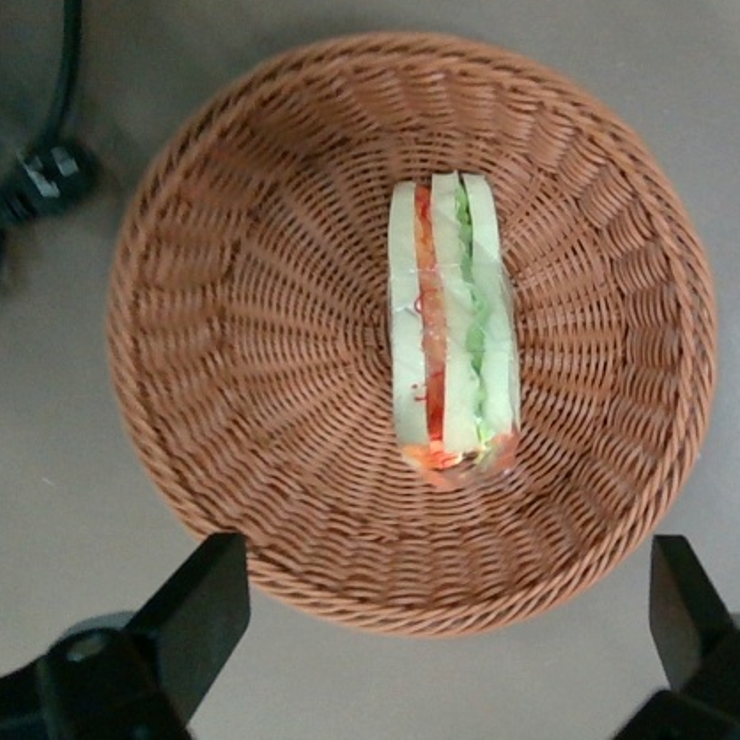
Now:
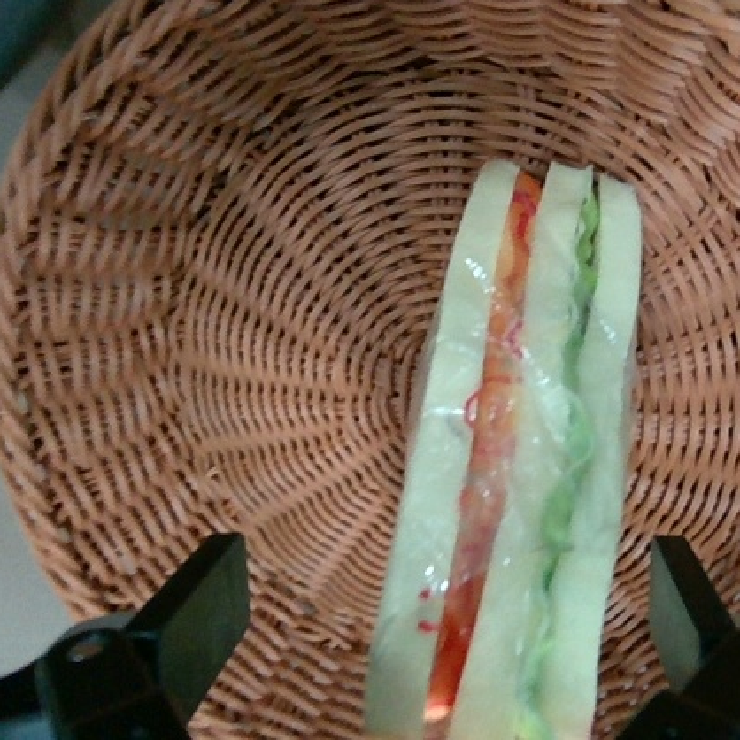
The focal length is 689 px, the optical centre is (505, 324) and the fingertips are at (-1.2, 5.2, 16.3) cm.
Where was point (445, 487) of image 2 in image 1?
[412, 341]
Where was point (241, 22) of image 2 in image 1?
[234, 144]
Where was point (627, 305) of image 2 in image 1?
[493, 236]
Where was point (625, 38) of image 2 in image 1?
[452, 95]
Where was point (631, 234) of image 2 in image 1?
[487, 200]
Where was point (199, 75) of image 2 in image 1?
[215, 181]
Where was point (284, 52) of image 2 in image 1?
[261, 156]
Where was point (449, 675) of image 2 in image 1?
[436, 421]
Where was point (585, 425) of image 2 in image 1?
[480, 296]
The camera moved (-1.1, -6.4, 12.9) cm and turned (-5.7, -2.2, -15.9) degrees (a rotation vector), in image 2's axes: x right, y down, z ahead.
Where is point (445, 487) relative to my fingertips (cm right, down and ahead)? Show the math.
Same point in image 1: (412, 341)
Lens distortion: small
Without the rotation = (412, 341) rotated by (5.7, 2.2, 15.9) degrees = (447, 251)
Shift in y = 251 - 487 = -236 px
Pixels from centre = 251 - 324 = -73 px
Depth = (focal length * move down - pixels from centre * move ahead) / shift = (689 * (-6.4) - (-73) * 12.9) / (-236) = (-4409.6 - (-941.7)) / (-236) = -3467.9 / (-236) = 14.7 cm
Right of the camera = (x - centre x) * depth / focal length = (445 - 505) * 14.7 / 689 = -1.3 cm
Down from the camera = (y - centre y) * depth / focal length = (487 - 324) * 14.7 / 689 = 3.5 cm
Offset = (right, down, depth) - fingertips = (-1.3, 3.5, 14.7) - (-1.2, 5.2, 16.3) = (-0.1, -1.7, -1.6) cm
Would closing now pinch that exact spot? no
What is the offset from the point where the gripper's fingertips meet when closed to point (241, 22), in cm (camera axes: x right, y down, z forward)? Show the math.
Same point in image 1: (234, 144)
Lens distortion: small
Without the rotation = (234, 144) rotated by (5.7, 2.2, 15.9) degrees = (325, 6)
Shift in x = 325 - 241 = 84 px
Pixels from centre = 325 - 505 = -180 px
Depth = (focal length * move right - pixels from centre * move ahead) / shift = (689 * (-1.1) - (-180) * 12.9) / 84 = (-757.9 - (-2322)) / 84 = 1564.1 / 84 = 18.6 cm
Right of the camera = (x - centre x) * depth / focal length = (241 - 505) * 18.6 / 689 = -7.1 cm
Down from the camera = (y - centre y) * depth / focal length = (22 - 324) * 18.6 / 689 = -8.2 cm
Offset = (right, down, depth) - fingertips = (-7.1, -8.2, 18.6) - (-1.2, 5.2, 16.3) = (-5.9, -13.4, 2.3) cm
Would closing now pinch that exact spot? no
